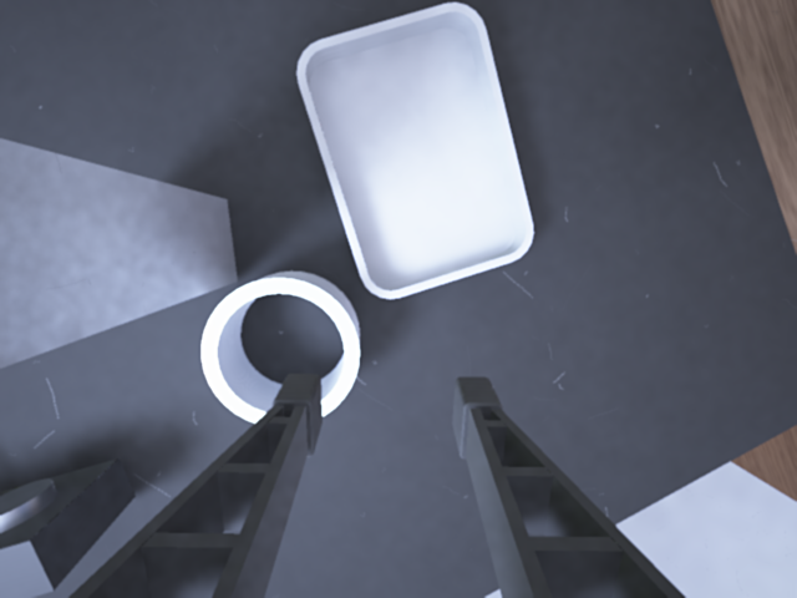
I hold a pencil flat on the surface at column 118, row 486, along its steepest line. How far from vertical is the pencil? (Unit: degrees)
0
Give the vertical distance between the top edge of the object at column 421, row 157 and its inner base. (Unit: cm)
1.9
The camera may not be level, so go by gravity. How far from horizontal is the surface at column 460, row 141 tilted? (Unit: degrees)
0
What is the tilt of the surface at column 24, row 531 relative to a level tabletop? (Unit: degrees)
90
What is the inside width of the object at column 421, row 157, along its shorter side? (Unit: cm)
11.0
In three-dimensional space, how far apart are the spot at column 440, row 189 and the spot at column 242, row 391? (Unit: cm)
18.7
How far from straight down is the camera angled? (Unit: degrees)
10
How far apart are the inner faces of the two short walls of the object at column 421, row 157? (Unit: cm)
15.4
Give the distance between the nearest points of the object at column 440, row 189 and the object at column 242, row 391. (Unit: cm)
1.8
